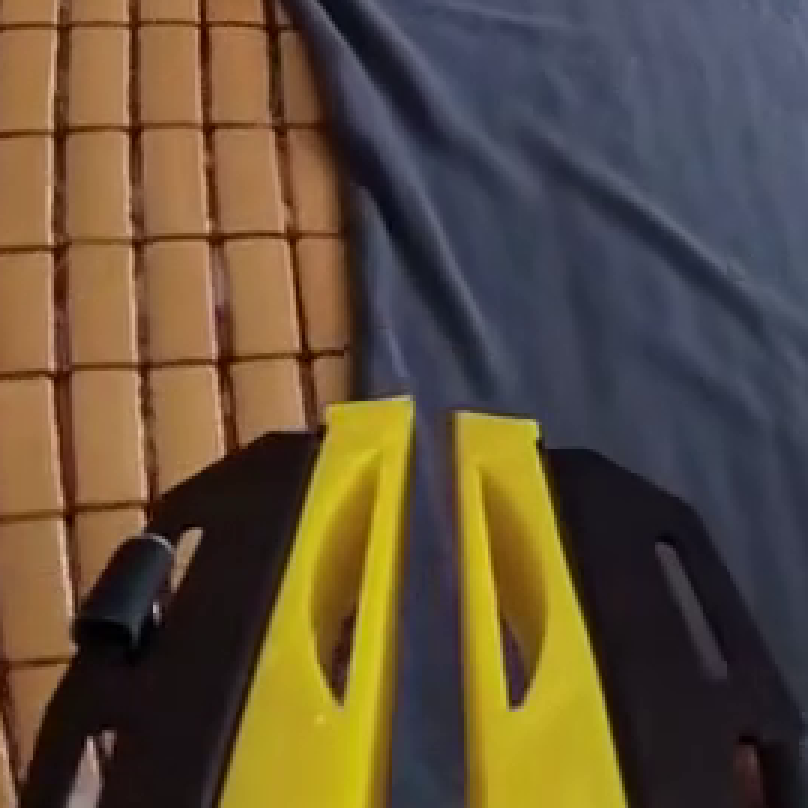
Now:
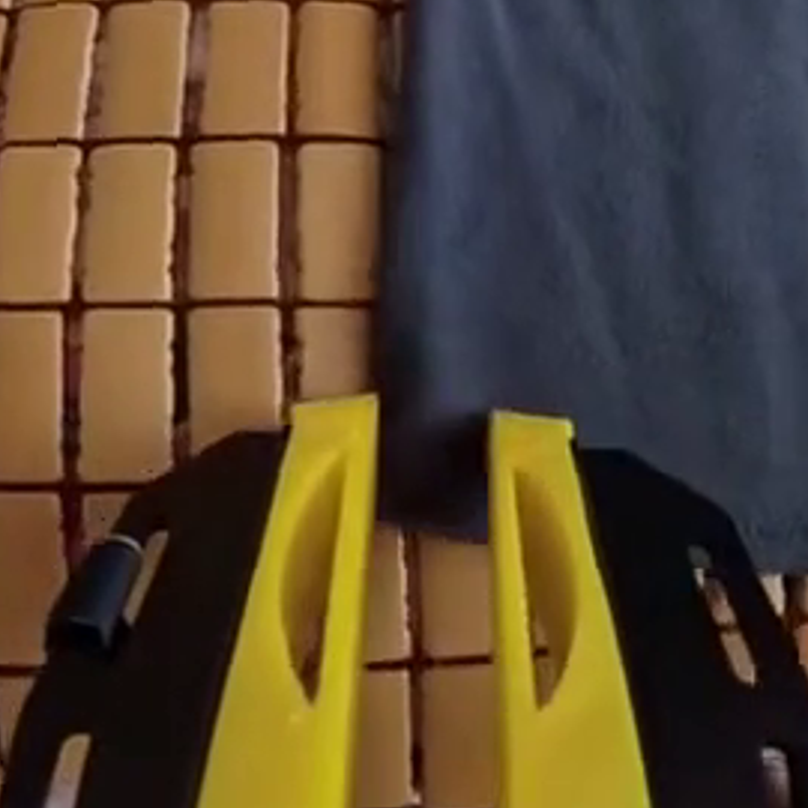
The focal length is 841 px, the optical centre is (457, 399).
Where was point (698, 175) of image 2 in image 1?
[604, 351]
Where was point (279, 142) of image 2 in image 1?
[296, 357]
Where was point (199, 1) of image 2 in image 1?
[214, 240]
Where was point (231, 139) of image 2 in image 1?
[259, 357]
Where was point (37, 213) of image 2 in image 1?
[111, 427]
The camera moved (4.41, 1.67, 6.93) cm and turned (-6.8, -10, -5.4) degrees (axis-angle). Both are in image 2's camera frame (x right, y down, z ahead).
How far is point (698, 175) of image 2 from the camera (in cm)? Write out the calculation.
In image 1: (604, 351)
Lens distortion: too large to triangulate
Estimated depth ≈ 22.8 cm
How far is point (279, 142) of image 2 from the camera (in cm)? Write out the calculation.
In image 1: (296, 357)
Lens distortion: too large to triangulate
Estimated depth ≈ 21.0 cm
